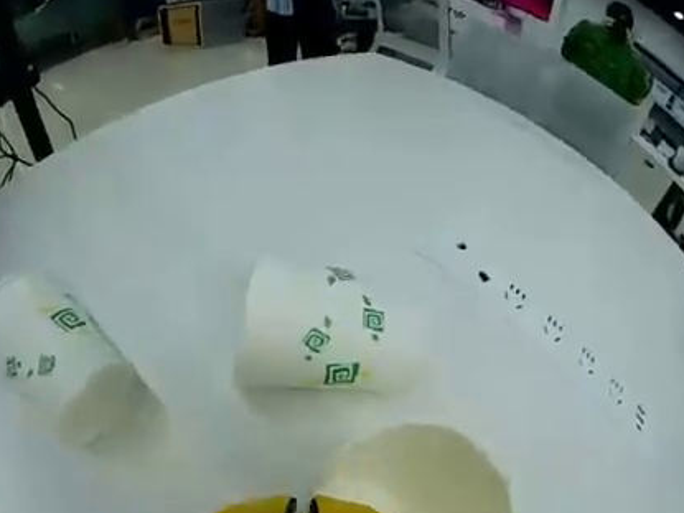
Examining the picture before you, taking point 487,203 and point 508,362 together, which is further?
point 487,203

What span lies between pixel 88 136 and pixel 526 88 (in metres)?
2.051

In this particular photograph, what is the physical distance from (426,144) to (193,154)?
281 millimetres

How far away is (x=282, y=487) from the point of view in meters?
0.143

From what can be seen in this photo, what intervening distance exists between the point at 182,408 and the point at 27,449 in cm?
11.2

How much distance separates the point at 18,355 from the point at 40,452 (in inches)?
2.72

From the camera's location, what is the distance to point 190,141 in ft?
1.196

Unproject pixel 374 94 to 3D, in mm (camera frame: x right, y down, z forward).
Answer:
(62, -277, 544)

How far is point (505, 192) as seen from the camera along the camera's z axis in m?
0.386

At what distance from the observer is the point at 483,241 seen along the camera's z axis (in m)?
0.307

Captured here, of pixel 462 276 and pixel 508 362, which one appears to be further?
pixel 462 276

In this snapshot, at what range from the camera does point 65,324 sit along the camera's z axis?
0.410ft

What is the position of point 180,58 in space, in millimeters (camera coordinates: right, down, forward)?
(-1674, -2351, 3161)

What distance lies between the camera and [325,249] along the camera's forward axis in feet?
0.861

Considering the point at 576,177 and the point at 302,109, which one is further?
the point at 576,177

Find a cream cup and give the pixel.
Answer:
[421,503]

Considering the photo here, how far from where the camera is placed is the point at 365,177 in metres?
0.344

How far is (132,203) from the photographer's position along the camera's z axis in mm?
276
